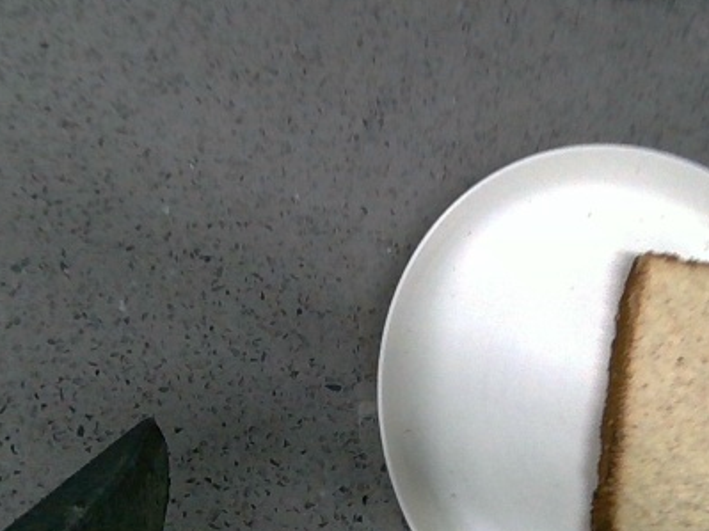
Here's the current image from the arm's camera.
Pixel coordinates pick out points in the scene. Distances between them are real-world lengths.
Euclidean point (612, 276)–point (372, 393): 100 millimeters
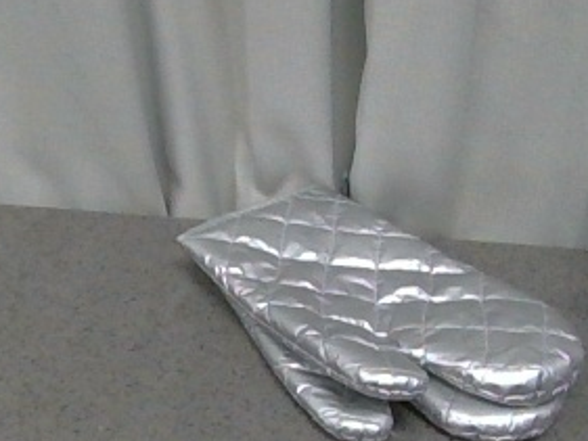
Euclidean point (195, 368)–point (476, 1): 317 millimeters
